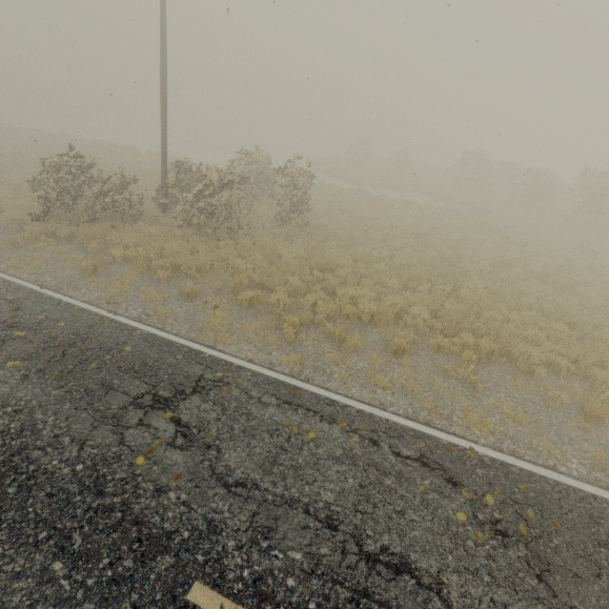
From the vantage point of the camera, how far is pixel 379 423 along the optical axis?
6140 millimetres

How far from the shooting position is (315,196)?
21.2 meters

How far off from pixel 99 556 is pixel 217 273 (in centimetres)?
833

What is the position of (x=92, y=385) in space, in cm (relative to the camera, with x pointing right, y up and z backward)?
(-388, -148, -621)

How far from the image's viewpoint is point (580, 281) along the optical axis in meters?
12.8

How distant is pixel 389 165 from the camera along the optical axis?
31.8 meters

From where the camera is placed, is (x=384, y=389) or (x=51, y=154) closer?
(x=384, y=389)

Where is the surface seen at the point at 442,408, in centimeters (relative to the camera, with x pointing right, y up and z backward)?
(281, -211, -683)

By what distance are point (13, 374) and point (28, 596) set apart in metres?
4.01

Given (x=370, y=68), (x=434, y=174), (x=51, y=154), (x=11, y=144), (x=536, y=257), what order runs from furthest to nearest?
(x=370, y=68), (x=434, y=174), (x=11, y=144), (x=51, y=154), (x=536, y=257)

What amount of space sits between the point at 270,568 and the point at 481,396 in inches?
214

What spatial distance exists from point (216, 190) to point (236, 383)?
28.9ft

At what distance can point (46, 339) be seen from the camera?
7.22 m

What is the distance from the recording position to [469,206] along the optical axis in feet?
80.1

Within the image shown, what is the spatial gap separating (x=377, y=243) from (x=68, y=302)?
444 inches

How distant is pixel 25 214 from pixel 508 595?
16.8 meters

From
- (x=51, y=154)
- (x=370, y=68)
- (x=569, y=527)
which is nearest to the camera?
(x=569, y=527)

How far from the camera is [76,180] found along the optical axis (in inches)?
513

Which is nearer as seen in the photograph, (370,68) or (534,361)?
(534,361)

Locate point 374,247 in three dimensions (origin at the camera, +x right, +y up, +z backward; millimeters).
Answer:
(3070, 2472, -14554)

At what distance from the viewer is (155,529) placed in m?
4.25

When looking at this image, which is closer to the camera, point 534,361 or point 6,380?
point 6,380
